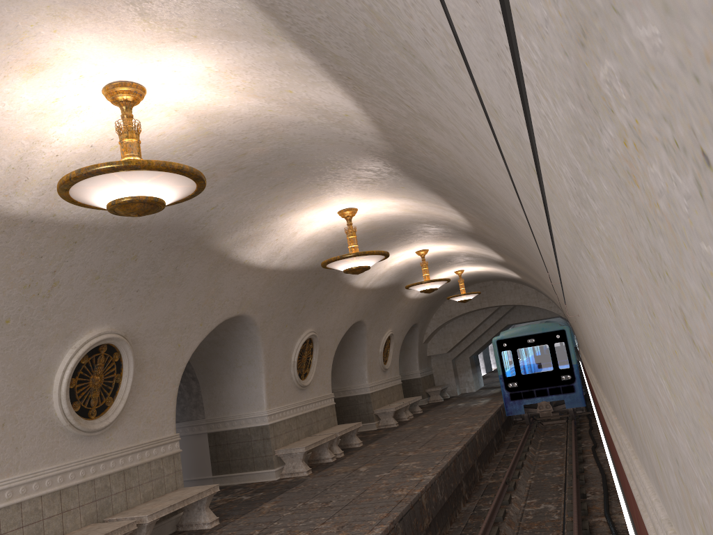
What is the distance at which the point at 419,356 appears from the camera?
74.5ft

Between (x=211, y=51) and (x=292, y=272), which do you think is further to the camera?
(x=292, y=272)

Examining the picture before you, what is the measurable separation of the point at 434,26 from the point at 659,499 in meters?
1.49

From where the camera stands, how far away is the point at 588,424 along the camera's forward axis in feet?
60.2

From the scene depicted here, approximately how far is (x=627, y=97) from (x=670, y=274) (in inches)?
6.5

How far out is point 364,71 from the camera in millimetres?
3197

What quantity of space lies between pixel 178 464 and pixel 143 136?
5.08 m

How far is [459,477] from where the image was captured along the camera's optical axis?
1065 centimetres

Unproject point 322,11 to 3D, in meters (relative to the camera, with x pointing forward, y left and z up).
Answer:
(2.54, 0.14, 1.05)

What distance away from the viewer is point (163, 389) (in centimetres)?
846

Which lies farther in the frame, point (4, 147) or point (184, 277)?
point (184, 277)

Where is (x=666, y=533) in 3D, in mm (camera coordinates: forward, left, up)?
(1596, -802, -687)

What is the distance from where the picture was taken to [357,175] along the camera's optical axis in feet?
23.6

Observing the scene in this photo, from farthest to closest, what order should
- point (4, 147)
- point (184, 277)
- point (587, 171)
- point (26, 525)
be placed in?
1. point (184, 277)
2. point (26, 525)
3. point (4, 147)
4. point (587, 171)

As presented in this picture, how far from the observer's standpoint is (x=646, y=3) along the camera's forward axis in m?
0.26

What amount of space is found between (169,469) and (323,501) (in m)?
2.15

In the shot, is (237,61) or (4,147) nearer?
(237,61)

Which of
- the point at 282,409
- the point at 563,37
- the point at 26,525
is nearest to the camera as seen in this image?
the point at 563,37

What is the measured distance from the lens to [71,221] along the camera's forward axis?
5.86 meters

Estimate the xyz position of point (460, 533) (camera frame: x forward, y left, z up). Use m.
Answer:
(9.55, -1.61, -4.12)

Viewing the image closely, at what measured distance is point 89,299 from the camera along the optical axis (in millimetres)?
6754

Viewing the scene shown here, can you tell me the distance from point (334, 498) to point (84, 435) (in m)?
3.50

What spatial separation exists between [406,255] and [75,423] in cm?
829
